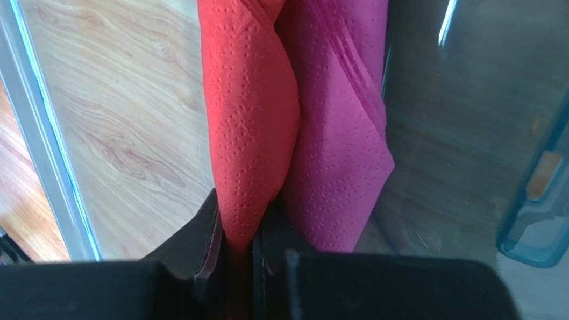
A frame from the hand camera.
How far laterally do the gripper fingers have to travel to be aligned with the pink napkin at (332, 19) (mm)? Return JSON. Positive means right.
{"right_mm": 20}

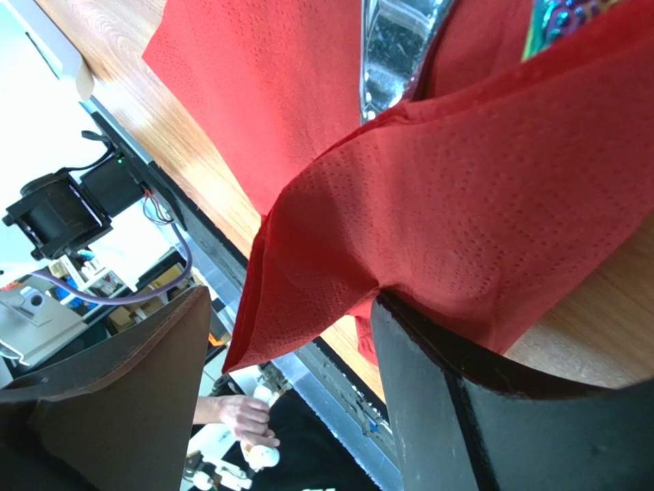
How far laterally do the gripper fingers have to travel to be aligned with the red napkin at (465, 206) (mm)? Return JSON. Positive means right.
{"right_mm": 30}

